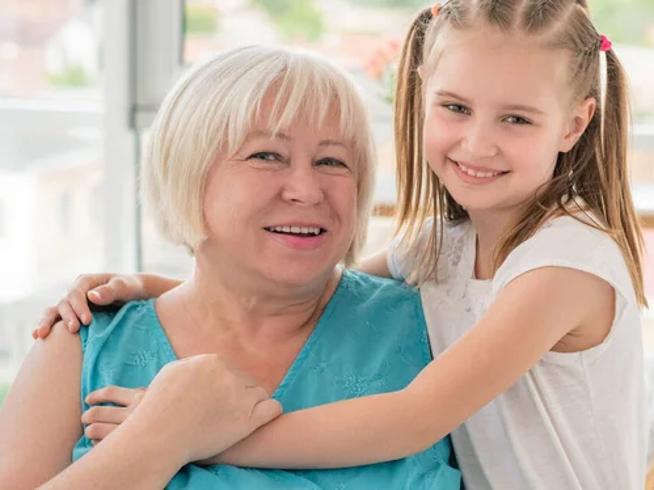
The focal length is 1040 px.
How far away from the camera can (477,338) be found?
5.11 ft

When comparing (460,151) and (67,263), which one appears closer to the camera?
(460,151)

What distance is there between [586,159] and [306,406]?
24.9 inches

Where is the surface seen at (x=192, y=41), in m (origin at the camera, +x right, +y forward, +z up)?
(-0.41, 3.14, 0.61)

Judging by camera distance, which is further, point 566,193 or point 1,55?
point 1,55

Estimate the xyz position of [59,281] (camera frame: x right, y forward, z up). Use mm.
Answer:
(-860, 3374, -116)

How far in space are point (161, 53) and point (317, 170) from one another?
1.57 m

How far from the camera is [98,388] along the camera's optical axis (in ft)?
5.43

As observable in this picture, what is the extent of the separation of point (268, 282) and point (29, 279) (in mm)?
1869

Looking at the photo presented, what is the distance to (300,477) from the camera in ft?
5.17

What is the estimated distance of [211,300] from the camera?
5.89 ft

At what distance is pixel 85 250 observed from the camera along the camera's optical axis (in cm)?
336

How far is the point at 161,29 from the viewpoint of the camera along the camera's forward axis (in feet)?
10.2

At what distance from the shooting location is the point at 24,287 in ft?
11.1

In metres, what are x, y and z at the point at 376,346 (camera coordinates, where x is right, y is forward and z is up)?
(0.08, 1.73, -0.17)

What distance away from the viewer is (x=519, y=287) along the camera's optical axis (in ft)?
5.16

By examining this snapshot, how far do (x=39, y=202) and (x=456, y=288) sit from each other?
74.2 inches

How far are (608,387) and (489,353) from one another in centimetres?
25

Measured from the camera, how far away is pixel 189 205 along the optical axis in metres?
1.70

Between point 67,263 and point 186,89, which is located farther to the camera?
point 67,263

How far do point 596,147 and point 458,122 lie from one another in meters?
0.27
